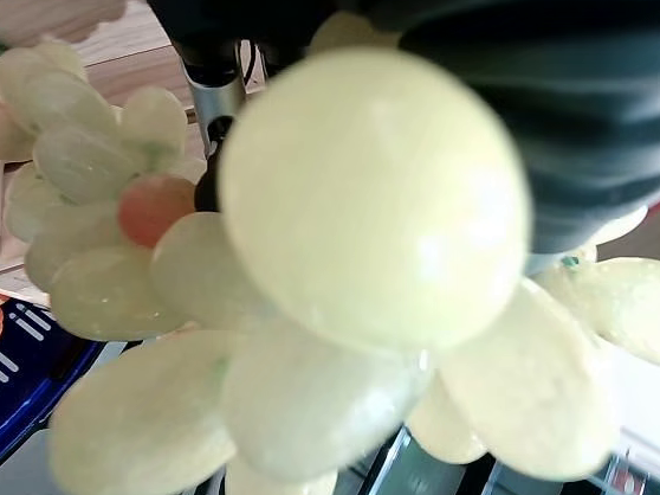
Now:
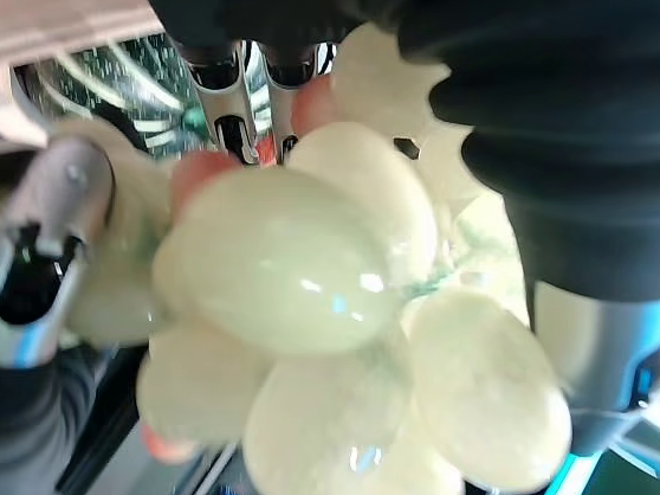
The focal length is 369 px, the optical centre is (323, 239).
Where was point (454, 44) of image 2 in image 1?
on the gripper
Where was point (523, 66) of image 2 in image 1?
on the gripper
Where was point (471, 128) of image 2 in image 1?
on the gripper
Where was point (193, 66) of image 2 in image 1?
on the gripper
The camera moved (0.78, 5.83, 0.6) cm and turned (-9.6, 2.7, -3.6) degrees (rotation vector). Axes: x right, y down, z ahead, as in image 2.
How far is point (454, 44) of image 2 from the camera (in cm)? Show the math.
In image 1: it moves with the camera, so can't triangulate
Estimated depth ≈ 4.8 cm
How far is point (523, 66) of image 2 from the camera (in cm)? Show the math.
In image 1: it moves with the camera, so can't triangulate
Estimated depth ≈ 4.5 cm
